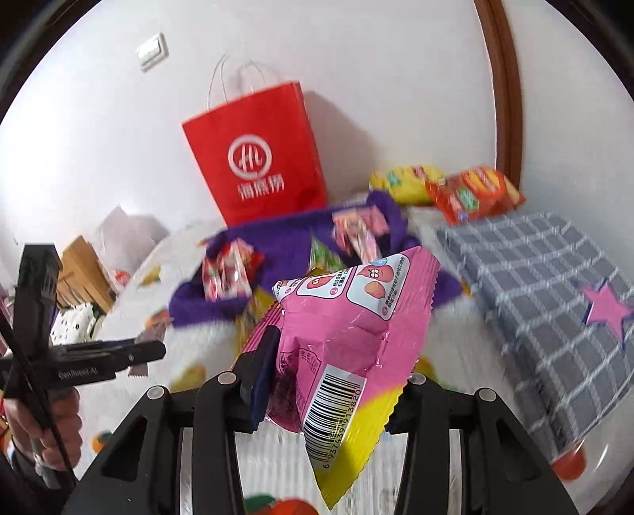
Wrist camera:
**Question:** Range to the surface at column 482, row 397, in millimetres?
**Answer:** 62 millimetres

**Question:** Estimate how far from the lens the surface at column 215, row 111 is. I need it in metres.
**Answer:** 0.335 metres

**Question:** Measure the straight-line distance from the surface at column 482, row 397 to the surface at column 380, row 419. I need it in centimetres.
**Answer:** 3.6 centimetres

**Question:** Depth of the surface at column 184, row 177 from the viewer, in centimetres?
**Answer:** 53.2 centimetres

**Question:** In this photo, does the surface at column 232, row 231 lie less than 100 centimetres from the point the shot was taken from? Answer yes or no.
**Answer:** Yes

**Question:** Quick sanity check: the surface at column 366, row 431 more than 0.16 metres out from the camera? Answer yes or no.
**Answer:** No

